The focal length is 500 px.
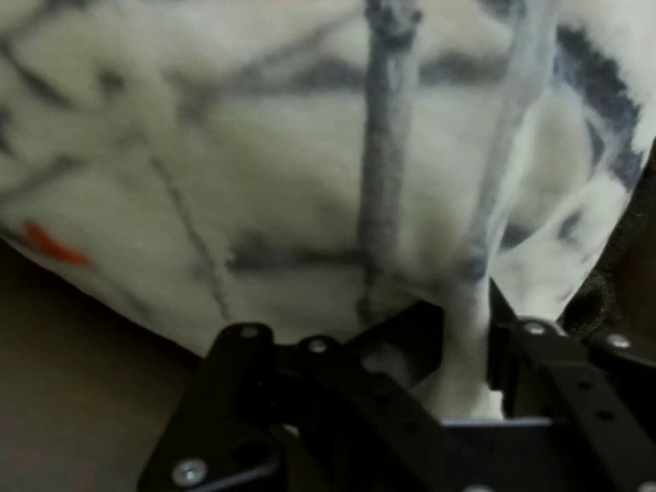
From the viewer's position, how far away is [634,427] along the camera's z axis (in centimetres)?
8.1

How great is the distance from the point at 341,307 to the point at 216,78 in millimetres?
68

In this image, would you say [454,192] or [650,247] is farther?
[650,247]

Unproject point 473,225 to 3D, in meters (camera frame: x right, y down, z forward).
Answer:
(0.035, -0.005, 0.119)

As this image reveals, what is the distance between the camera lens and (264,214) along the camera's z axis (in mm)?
123

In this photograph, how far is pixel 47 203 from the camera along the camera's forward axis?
0.128m

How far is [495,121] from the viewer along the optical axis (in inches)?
4.45

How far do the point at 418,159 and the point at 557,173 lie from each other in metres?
0.040

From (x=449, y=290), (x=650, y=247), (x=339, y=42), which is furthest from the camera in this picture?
(x=650, y=247)

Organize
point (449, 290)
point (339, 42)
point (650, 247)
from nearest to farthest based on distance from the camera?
1. point (339, 42)
2. point (449, 290)
3. point (650, 247)

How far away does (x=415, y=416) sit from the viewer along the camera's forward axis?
88 mm

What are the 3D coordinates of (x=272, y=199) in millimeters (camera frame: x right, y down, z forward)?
(-13, -11, 120)

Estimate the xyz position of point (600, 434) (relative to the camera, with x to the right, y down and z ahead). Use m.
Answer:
(0.045, 0.031, 0.081)

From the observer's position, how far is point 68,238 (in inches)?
5.23

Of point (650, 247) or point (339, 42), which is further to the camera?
point (650, 247)

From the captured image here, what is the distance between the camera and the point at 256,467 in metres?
0.091

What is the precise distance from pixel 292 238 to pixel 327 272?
1.4 cm

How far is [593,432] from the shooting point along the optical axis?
81mm

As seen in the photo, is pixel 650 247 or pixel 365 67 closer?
pixel 365 67

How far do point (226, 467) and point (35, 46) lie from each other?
0.093 metres

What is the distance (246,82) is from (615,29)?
88 mm

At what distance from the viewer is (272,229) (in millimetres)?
125

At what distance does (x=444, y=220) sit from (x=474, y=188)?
0.033 ft
